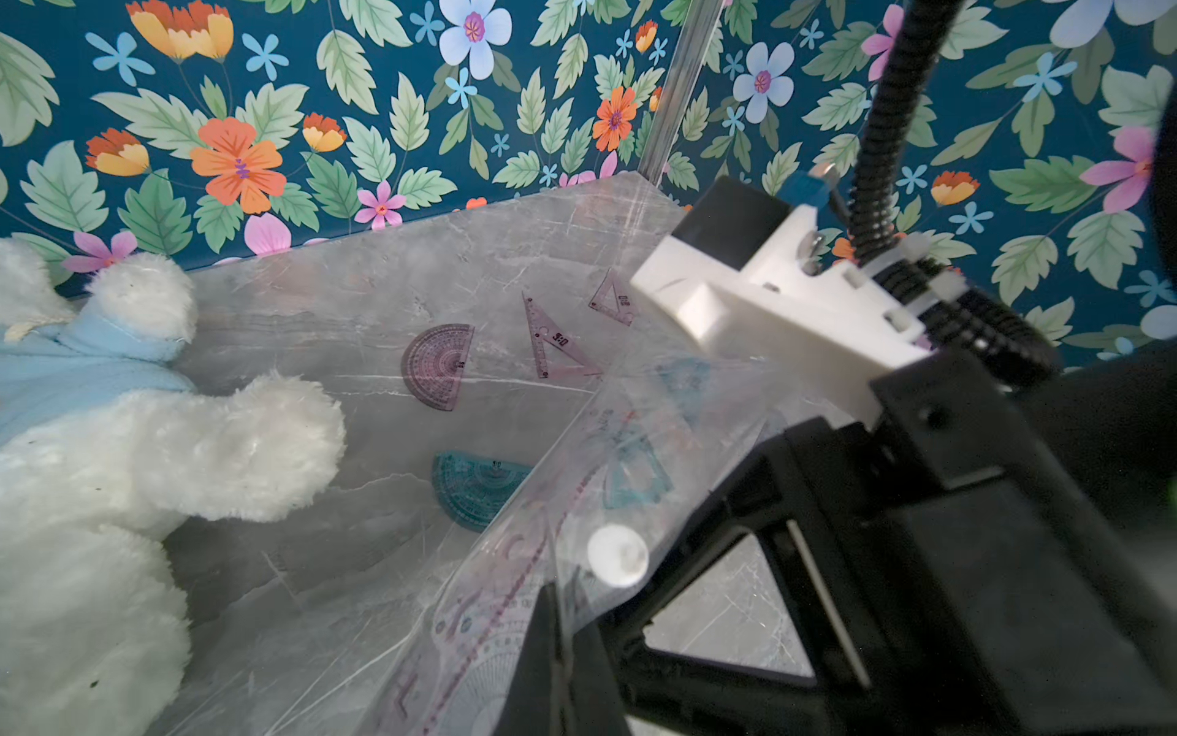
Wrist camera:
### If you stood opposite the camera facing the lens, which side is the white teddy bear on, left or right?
right

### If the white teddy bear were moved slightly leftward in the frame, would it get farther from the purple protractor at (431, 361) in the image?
yes

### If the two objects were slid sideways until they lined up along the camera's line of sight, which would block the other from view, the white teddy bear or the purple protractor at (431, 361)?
the white teddy bear

